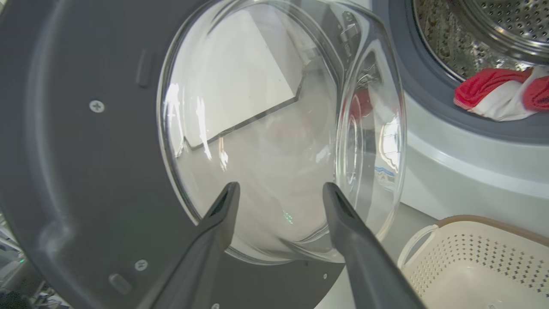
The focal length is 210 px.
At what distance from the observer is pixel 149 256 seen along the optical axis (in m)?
0.147

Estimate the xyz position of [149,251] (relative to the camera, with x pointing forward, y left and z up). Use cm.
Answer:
(14.7, 9.0, -5.8)

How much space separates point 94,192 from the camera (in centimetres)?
12.7

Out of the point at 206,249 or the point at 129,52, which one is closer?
the point at 206,249

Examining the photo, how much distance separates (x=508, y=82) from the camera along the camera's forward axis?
0.298 meters

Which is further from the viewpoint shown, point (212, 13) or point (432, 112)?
point (432, 112)

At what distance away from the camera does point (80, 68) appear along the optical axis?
120mm

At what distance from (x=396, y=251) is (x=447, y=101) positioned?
1.321ft

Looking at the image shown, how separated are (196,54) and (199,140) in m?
0.066

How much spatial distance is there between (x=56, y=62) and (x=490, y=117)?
0.478 meters

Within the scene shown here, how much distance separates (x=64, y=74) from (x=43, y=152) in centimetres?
4.7

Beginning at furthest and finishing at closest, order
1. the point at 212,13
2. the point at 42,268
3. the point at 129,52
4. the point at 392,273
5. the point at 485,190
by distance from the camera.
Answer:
the point at 485,190, the point at 212,13, the point at 129,52, the point at 42,268, the point at 392,273

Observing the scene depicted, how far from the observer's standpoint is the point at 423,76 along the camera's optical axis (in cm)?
35.2

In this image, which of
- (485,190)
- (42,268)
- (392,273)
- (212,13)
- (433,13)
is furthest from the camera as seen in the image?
(433,13)

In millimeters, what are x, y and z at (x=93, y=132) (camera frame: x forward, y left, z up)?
(126, 112, 23)

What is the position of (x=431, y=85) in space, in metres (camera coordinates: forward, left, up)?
(0.348, -0.266, 0.143)

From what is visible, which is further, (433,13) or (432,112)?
(433,13)

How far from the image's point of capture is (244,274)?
0.667 feet

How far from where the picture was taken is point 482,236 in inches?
15.31

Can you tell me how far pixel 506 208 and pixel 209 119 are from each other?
490mm

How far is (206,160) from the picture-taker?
170 mm

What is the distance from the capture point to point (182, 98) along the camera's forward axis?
0.516ft

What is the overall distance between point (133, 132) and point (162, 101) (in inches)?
1.19
